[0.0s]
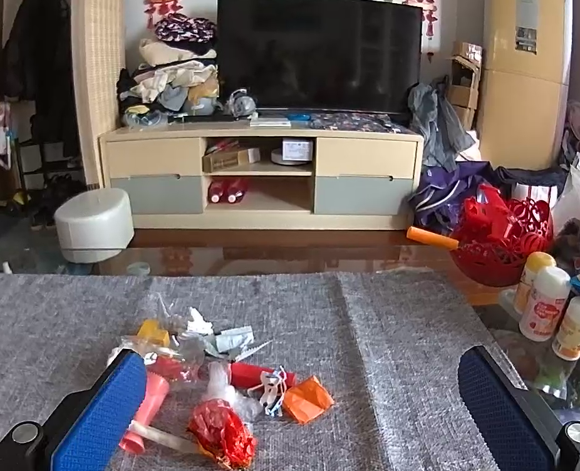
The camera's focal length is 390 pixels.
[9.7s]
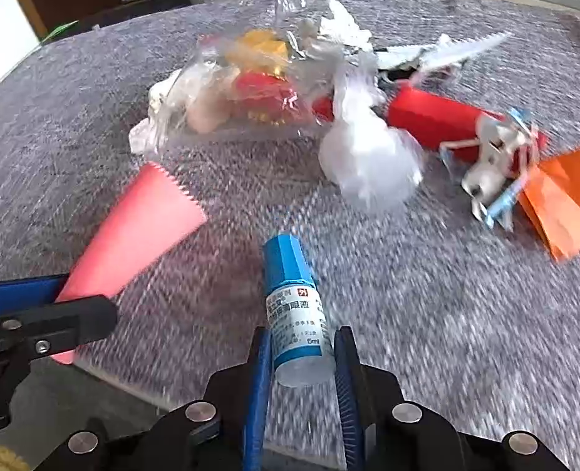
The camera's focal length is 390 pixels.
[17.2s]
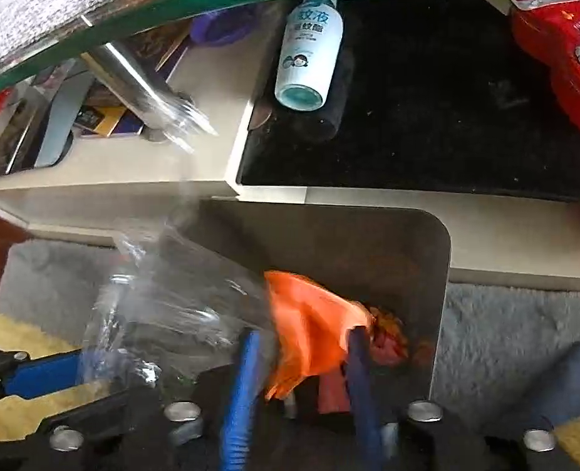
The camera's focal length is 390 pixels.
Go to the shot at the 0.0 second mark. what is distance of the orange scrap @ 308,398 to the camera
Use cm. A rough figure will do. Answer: 38cm
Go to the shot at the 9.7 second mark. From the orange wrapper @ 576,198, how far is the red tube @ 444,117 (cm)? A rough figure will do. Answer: 7cm
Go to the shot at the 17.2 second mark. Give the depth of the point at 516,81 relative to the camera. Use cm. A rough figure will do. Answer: 24cm
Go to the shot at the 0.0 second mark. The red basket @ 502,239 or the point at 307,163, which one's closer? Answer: The red basket @ 502,239
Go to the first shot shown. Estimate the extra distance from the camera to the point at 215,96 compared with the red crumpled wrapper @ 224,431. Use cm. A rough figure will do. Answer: 154cm
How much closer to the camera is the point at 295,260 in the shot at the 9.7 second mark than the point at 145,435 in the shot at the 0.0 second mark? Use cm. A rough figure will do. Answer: 18cm
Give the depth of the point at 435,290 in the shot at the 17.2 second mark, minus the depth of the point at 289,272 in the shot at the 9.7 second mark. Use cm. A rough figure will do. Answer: 6cm
